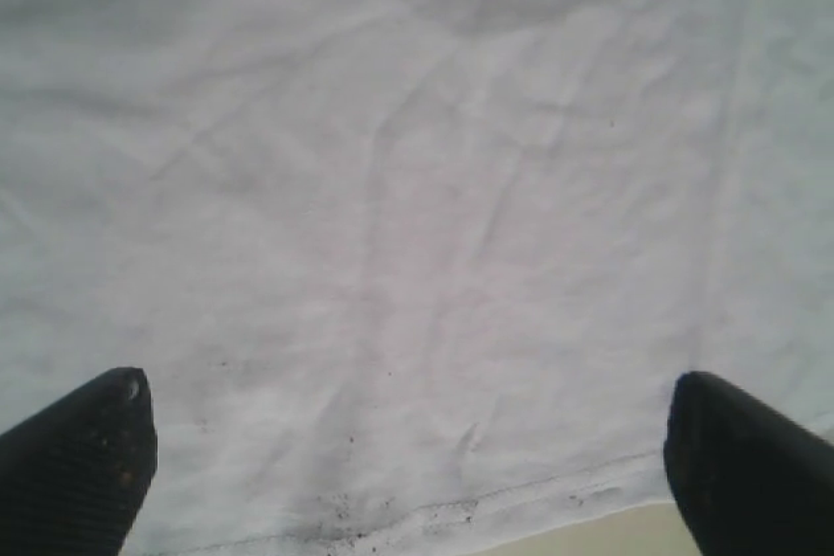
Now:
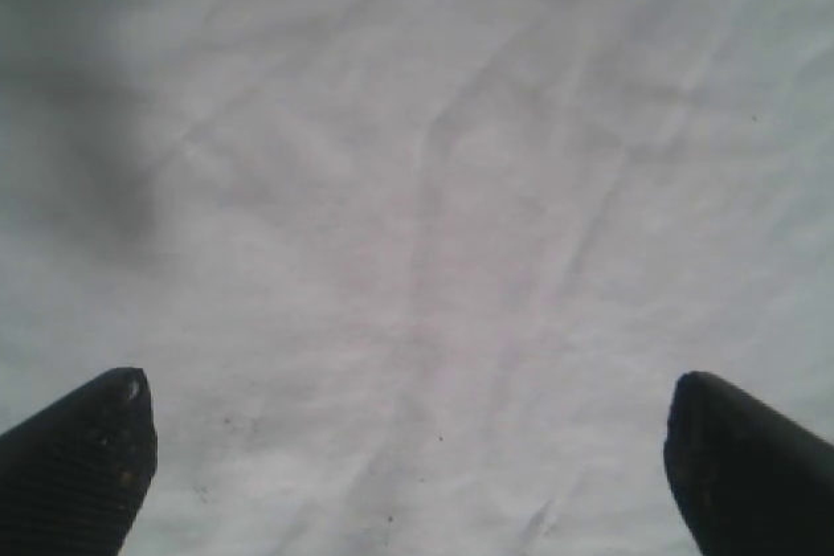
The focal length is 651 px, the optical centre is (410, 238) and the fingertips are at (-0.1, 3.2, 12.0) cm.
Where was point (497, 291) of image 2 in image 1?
[429, 257]
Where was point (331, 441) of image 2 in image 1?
[304, 379]
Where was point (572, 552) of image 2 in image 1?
[495, 464]
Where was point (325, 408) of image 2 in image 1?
[300, 351]
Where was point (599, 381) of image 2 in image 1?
[508, 326]
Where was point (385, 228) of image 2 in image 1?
[343, 210]
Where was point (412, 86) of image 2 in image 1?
[362, 102]
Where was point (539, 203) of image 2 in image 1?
[458, 189]
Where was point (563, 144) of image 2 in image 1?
[474, 144]
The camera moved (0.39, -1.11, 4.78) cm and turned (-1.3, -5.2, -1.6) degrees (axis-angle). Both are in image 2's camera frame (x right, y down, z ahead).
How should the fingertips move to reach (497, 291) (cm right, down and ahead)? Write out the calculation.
In image 1: (429, 257)
Lens distortion: small
With the camera's turn undone = (429, 257) rotated by (1.3, 5.2, 1.6) degrees = (488, 244)
Shift in y = 244 - 291 = -47 px
Pixels from centre = 244 - 238 = 6 px
Depth = (focal length * move down - pixels from centre * move ahead) / shift = (651 * (-1.11) - 6 * 4.78) / (-47) = (-722.61 - 28.68) / (-47) = -751.29 / (-47) = 16.0 cm
Right of the camera = (x - centre x) * depth / focal length = (497 - 410) * 16.0 / 651 = 2.1 cm
Down from the camera = (y - centre y) * depth / focal length = (291 - 238) * 16.0 / 651 = 1.3 cm
From the fingertips = (right, down, depth) - fingertips = (2.1, 1.3, 16.0) - (-0.1, 3.2, 12.0) = (2.2, -1.9, 4.0) cm
Between the fingers? no
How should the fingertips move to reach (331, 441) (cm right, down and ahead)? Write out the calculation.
In image 1: (304, 379)
Lens distortion: small
With the camera's turn undone = (304, 379) rotated by (1.3, 5.2, 1.6) degrees = (361, 360)
Shift in y = 360 - 441 = -81 px
Pixels from centre = 360 - 238 = 122 px
Depth = (focal length * move down - pixels from centre * move ahead) / shift = (651 * (-1.11) - 122 * 4.78) / (-81) = (-722.61 - 583.16) / (-81) = -1305.77 / (-81) = 16.1 cm
Right of the camera = (x - centre x) * depth / focal length = (331 - 410) * 16.1 / 651 = -2.0 cm
Down from the camera = (y - centre y) * depth / focal length = (441 - 238) * 16.1 / 651 = 5.0 cm
From the fingertips = (right, down, depth) - fingertips = (-2.0, 5.0, 16.1) - (-0.1, 3.2, 12.0) = (-1.9, 1.8, 4.1) cm
Between the fingers? no
